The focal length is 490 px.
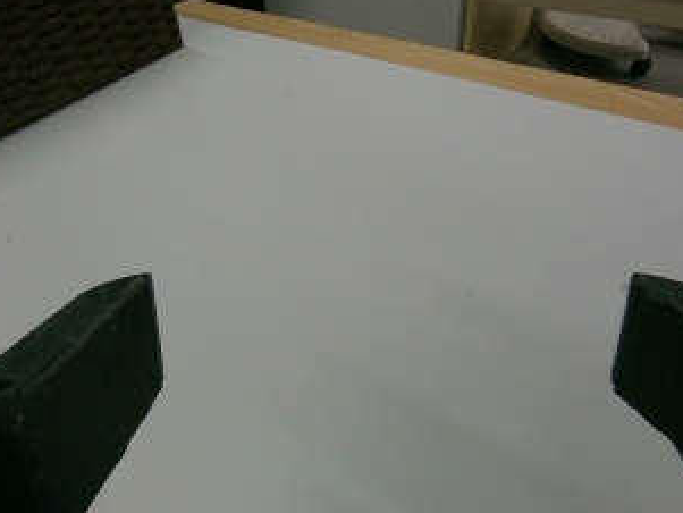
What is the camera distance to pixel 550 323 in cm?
23.9

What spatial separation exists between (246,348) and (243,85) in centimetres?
28.8

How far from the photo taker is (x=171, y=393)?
0.737ft

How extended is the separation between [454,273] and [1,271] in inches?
10.47

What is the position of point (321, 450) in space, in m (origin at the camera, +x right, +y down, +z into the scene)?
(-0.008, 0.080, 0.202)

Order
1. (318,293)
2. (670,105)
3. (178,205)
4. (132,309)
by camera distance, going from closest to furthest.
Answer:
(132,309)
(318,293)
(178,205)
(670,105)

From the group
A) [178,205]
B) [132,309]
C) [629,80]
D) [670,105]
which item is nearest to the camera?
[132,309]

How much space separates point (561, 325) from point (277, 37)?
446 millimetres

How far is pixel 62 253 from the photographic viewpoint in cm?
30.0

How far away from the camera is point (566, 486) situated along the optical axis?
0.607 feet

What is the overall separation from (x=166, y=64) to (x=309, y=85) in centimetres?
15.9

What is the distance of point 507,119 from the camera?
37.4 cm

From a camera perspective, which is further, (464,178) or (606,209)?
(464,178)

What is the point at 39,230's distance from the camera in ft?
1.040

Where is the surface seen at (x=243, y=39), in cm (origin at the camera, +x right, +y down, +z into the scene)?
(-10.4, -23.0, 52.4)

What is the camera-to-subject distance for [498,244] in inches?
11.05

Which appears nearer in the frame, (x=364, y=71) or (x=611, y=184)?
(x=611, y=184)

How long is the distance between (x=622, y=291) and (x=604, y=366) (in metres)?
0.051

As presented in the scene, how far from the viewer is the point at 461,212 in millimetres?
302

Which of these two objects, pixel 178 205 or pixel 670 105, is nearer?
pixel 178 205

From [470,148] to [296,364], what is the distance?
20.7 cm

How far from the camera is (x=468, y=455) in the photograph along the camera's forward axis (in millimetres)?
196

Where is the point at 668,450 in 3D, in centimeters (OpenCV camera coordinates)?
(12.9, 7.7, 19.3)
